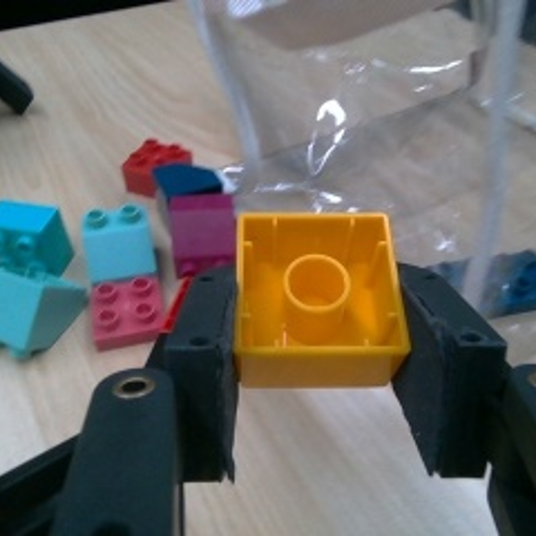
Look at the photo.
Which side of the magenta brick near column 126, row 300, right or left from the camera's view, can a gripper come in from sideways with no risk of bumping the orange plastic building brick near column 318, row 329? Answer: Left
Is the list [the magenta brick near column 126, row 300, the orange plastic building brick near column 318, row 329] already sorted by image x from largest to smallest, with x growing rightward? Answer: No
